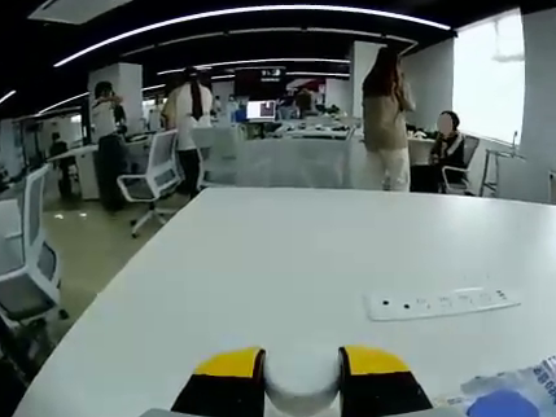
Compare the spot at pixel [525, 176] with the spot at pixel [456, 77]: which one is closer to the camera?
the spot at pixel [525, 176]
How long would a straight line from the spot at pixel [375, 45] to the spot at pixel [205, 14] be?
3.44 m
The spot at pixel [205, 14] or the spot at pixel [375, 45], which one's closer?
the spot at pixel [205, 14]
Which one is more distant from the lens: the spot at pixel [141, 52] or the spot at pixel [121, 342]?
the spot at pixel [141, 52]
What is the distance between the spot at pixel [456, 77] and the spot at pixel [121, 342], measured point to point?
4.84 m
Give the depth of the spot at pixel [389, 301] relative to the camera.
0.37 m
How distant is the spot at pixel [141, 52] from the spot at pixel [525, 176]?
6.31 m
